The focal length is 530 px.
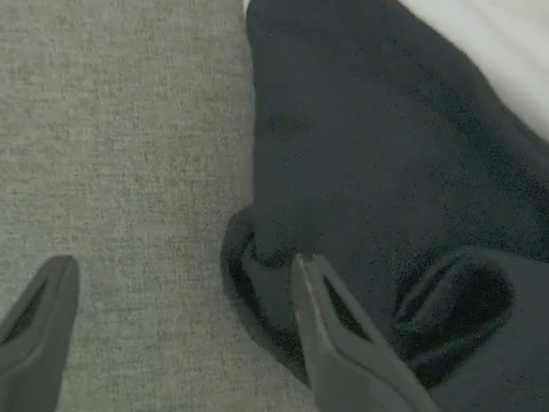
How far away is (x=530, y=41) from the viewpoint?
191 millimetres

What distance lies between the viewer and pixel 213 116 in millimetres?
164

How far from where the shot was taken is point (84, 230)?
14.1 centimetres

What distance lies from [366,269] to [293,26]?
2.90 inches

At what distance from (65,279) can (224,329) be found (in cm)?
6.9

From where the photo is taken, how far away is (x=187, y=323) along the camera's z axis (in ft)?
0.489

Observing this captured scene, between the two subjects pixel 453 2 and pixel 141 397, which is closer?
pixel 141 397

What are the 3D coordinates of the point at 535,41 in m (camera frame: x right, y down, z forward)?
(0.089, -0.057, 0.192)

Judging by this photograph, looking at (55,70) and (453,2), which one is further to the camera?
(453,2)

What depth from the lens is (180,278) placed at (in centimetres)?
15.0

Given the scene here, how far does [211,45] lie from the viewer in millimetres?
169

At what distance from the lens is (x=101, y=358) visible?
0.452ft

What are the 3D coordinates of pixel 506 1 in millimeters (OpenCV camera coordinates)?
(80, -71, 193)

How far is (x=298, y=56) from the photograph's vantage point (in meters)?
0.155

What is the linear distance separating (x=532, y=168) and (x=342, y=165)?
5.9 cm

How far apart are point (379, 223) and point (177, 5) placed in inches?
3.68

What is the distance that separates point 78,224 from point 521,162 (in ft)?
0.431

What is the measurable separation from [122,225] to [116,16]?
66mm

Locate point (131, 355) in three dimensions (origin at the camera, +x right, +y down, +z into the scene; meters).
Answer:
(-0.039, 0.041, 0.141)

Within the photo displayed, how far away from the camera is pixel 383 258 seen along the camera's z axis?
155 millimetres
